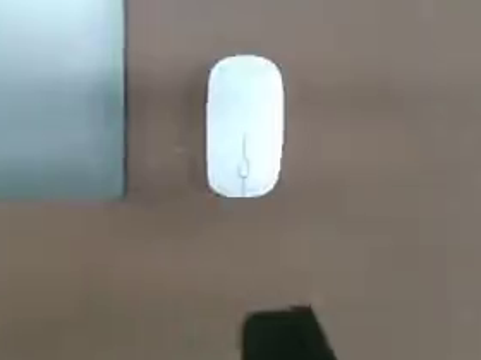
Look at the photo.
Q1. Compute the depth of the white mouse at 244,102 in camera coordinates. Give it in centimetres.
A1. It's about 50.8cm away.

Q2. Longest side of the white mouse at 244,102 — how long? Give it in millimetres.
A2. Probably 111mm.

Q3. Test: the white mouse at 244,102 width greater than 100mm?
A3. no

